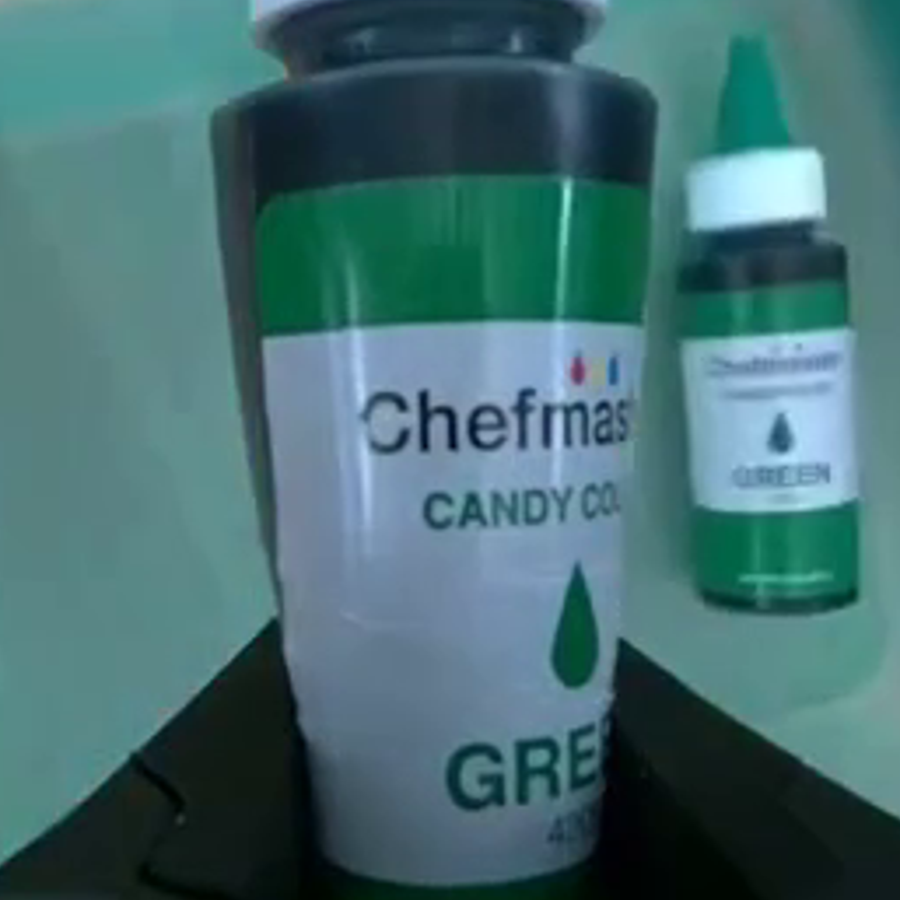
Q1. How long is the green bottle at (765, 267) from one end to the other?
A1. Roughly 4.7 in

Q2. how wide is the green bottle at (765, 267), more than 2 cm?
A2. Yes

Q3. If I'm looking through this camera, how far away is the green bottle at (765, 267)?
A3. Roughly 8.9 in

